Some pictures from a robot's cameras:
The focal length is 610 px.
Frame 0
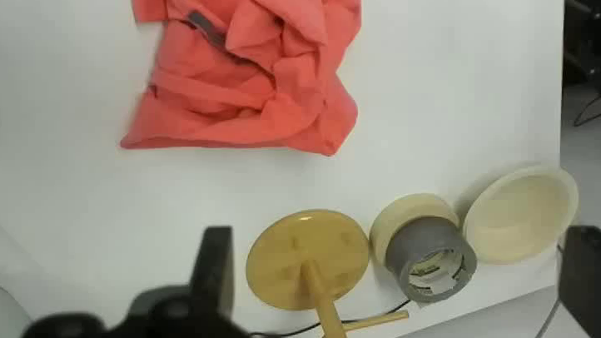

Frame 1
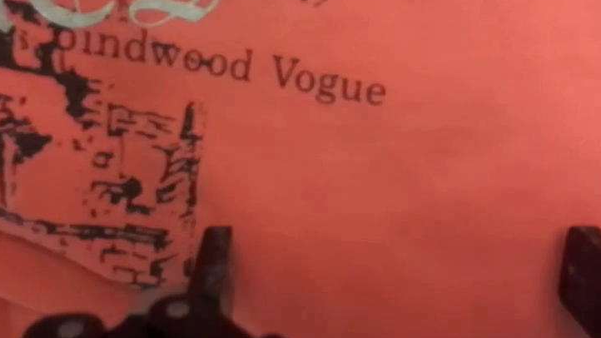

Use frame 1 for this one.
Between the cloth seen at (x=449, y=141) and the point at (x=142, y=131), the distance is 3.1 inches.
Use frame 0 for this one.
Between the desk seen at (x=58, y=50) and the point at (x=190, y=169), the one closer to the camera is the desk seen at (x=58, y=50).
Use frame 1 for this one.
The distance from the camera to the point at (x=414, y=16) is 6.0 inches.
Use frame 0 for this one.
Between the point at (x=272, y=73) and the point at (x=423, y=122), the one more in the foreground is the point at (x=272, y=73).
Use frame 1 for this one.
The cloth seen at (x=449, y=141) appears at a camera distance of 6.2 inches.
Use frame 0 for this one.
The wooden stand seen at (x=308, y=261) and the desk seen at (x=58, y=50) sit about 15.3 inches from each other.
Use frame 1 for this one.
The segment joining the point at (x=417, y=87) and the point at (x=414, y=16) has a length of 0.7 inches.
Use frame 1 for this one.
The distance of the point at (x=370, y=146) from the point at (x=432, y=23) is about 1.3 inches.
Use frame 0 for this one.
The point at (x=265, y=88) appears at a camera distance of 22.6 inches.
